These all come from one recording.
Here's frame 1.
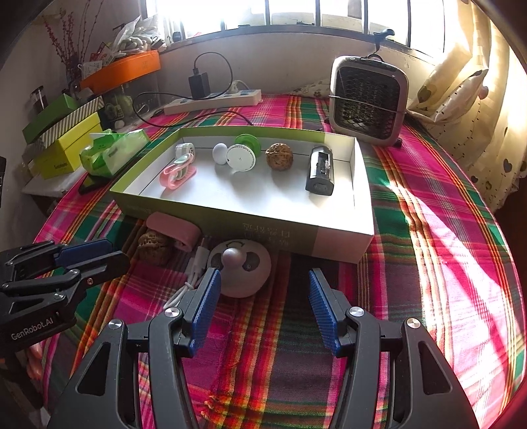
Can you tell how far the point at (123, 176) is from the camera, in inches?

7.1 inches.

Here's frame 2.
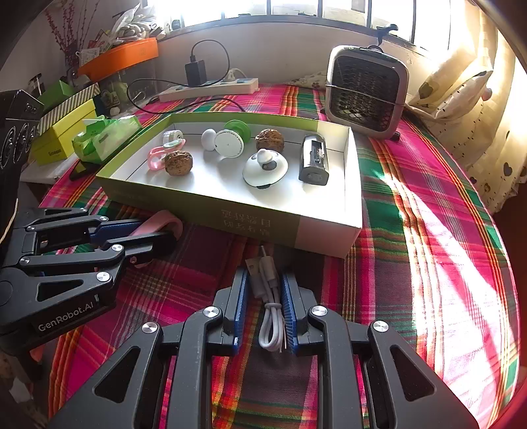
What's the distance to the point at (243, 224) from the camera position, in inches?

5.3 inches.

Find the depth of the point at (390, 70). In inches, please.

6.5 inches.

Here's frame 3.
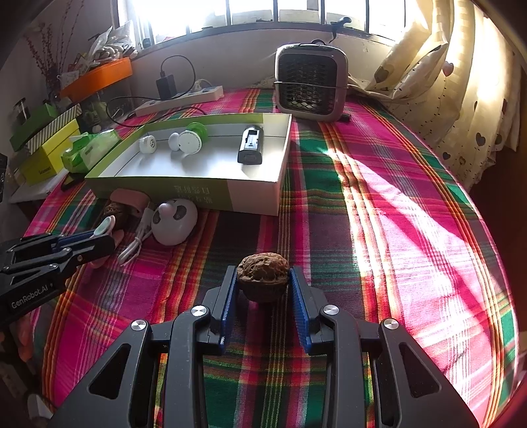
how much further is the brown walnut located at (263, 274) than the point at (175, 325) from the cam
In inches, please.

1.5 inches.

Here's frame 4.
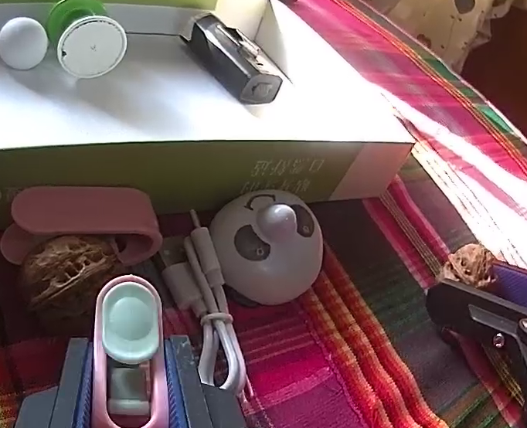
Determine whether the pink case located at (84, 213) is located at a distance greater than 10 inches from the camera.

No.

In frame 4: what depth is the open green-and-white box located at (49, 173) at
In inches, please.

5.1 inches.

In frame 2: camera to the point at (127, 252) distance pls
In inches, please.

4.0 inches.

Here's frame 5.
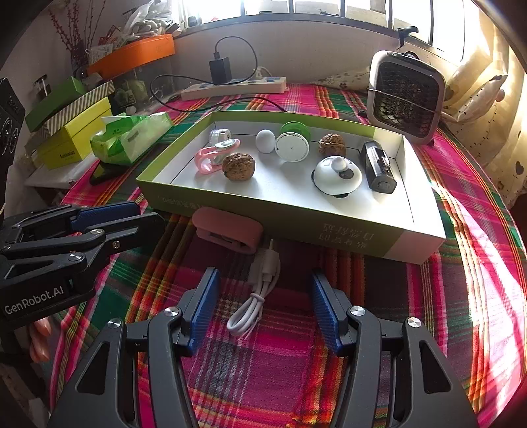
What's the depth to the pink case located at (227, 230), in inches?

5.0 inches.

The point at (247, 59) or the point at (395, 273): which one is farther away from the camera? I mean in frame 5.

The point at (247, 59).

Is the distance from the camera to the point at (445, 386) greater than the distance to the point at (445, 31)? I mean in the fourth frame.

No.

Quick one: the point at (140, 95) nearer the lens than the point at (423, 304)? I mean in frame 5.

No.

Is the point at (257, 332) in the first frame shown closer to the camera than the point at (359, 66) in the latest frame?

Yes.

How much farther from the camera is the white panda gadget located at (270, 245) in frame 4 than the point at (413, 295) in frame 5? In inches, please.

2.1 inches.

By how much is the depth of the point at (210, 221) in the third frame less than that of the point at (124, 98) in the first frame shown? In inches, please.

9.6 inches.

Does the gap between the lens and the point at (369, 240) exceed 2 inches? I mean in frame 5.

Yes.

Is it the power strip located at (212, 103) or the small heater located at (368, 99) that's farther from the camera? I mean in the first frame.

The power strip.

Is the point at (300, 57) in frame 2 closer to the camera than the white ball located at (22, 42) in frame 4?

No.

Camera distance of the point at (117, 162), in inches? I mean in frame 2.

6.9 inches.

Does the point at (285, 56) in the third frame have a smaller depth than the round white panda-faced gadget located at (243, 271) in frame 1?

No.

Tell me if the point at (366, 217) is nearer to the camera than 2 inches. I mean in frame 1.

No.

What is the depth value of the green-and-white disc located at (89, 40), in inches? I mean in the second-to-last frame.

7.8 inches.

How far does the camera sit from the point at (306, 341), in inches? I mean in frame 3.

2.6 inches.

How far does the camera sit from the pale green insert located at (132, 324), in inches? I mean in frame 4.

4.4 inches.

